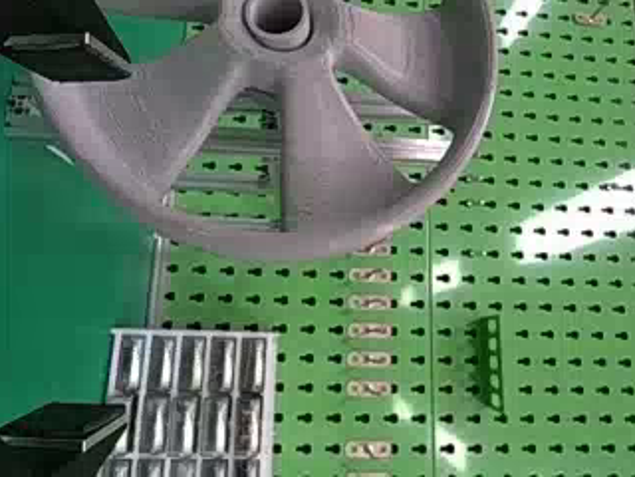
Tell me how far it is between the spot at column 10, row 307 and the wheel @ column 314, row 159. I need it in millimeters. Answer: Approx. 336 mm
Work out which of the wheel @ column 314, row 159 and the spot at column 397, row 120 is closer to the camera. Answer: The wheel @ column 314, row 159
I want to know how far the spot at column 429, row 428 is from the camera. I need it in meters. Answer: Approx. 0.74 m
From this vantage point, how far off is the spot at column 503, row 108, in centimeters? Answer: Approx. 88 cm
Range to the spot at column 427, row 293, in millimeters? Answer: Approx. 793 mm
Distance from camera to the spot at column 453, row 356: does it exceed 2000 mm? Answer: No
